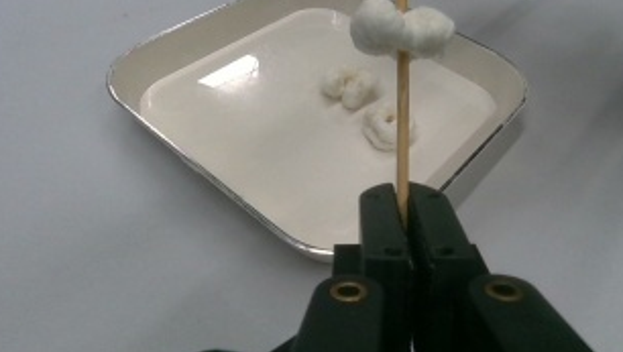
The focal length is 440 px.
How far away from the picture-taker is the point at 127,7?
0.27 metres

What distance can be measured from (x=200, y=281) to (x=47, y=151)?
92mm

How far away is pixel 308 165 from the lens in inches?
7.40

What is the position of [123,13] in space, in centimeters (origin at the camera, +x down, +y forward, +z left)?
(-9.2, 26.3, 10.5)

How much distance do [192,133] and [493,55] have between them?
15.0 cm

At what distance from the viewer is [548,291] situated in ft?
0.50

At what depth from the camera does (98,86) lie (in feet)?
0.73

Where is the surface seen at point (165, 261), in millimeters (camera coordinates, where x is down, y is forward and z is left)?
(30, 159, 51)

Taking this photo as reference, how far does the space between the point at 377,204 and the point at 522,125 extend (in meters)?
0.15

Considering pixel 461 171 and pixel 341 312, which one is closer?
pixel 341 312

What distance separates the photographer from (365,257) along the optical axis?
0.246 feet

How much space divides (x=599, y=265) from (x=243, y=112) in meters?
0.16

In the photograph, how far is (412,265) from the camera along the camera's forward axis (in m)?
0.08

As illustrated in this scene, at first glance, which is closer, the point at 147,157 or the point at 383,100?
the point at 147,157

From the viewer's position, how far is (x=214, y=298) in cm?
15.0

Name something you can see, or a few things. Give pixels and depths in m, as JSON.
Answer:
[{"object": "tray", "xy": [174, 37], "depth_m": 0.220}]

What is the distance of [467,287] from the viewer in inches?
2.62

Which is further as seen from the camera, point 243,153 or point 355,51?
point 355,51
